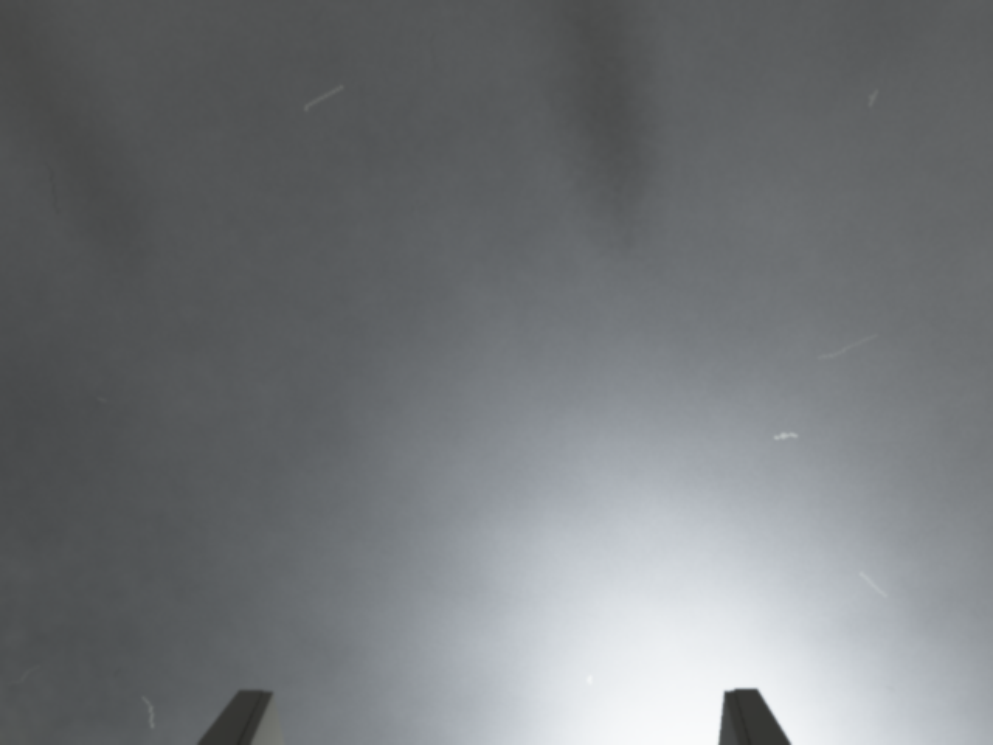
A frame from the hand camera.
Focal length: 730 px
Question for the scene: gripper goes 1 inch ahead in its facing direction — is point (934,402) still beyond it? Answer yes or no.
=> Yes.
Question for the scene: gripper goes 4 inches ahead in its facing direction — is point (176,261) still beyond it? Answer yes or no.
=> No.
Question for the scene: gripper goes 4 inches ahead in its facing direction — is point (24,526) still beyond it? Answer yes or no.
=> No.
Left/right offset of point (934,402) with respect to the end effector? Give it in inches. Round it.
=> 4 inches to the right.
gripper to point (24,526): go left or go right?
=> Left.
